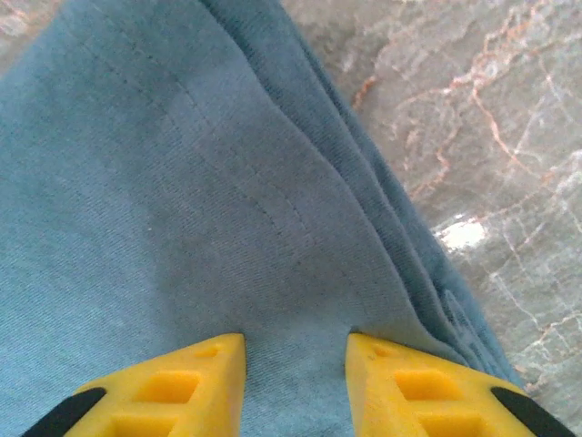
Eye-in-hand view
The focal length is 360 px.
I want to know how far pixel <164, 250> is from the camera.
(A) 1.5 in
(B) 3.3 in
(B)
Please tell me the depth of pixel <323, 70> as seen from the camera.
(A) 2.8 in
(B) 0.9 in
(C) 1.6 in
(D) 4.8 in
(A)
What's the distance from my viewpoint to pixel <415, 19>?
(A) 2.7 in
(B) 1.3 in
(C) 0.3 in
(D) 0.7 in
(A)
what is distance of pixel <146, 150> to the camera
(A) 3.0 in
(B) 1.5 in
(A)
How far back from the lens is pixel <371, 409>?
(A) 1.2 in
(B) 2.7 in
(B)
